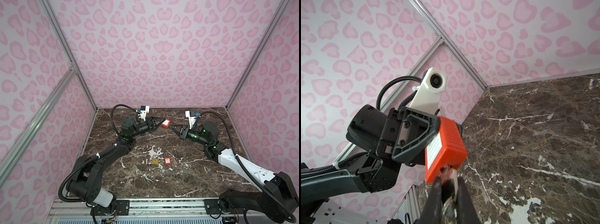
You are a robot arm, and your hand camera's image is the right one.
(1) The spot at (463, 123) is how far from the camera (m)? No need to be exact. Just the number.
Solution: 0.75
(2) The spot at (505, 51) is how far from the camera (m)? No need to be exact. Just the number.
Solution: 0.56
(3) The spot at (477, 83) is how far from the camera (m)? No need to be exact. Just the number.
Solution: 0.85
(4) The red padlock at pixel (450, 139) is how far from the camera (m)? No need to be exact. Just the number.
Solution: 0.10
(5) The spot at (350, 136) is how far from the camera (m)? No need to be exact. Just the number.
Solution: 0.22
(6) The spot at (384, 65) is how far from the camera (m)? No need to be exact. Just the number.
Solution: 0.63
